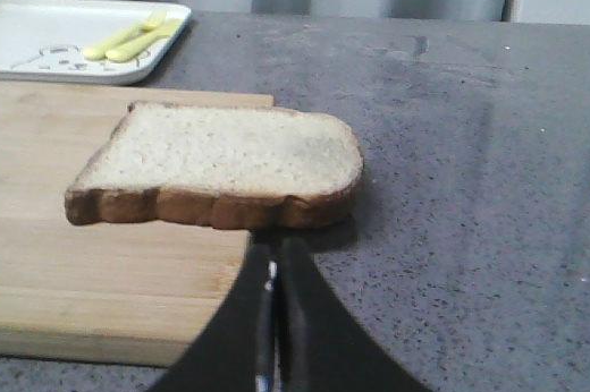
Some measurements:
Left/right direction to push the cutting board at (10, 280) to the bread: right.
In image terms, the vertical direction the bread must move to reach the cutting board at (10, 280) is down.
